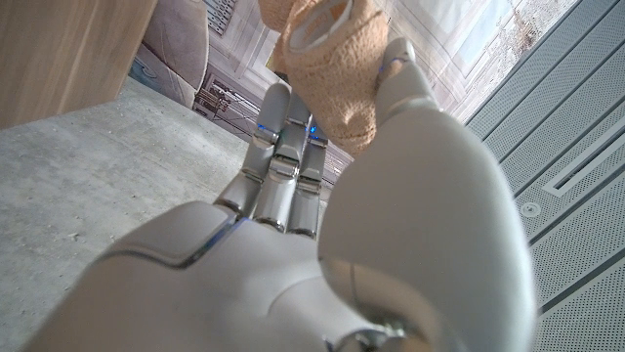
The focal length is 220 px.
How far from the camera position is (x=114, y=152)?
0.432 metres

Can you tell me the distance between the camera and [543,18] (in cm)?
64.9

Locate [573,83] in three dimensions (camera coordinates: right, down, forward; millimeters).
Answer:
(1380, -498, 1168)

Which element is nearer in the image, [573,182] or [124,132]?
[124,132]

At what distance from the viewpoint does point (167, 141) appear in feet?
1.876

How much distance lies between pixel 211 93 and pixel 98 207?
372mm

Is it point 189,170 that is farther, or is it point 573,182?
point 573,182

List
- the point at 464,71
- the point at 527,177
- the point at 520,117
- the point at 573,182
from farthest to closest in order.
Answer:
the point at 520,117 → the point at 527,177 → the point at 573,182 → the point at 464,71

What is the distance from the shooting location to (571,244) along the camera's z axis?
917 millimetres

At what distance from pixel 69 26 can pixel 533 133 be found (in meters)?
1.810

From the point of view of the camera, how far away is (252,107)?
0.642 metres

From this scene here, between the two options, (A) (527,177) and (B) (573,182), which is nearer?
(B) (573,182)

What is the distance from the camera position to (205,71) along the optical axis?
1.882 feet

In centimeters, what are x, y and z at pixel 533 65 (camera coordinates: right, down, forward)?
(136.8, -69.3, 137.1)

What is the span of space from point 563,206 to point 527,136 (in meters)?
0.423

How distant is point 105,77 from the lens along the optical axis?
1.535ft

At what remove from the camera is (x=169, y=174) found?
48.9 cm

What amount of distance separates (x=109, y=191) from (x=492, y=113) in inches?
75.24

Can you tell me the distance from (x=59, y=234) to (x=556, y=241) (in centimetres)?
155.4

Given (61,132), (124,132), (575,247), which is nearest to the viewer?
(61,132)

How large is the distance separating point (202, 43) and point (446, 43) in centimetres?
65.0

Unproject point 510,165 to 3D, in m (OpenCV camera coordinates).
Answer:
(1.092, -0.095, 1.228)

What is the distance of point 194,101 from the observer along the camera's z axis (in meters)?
0.598
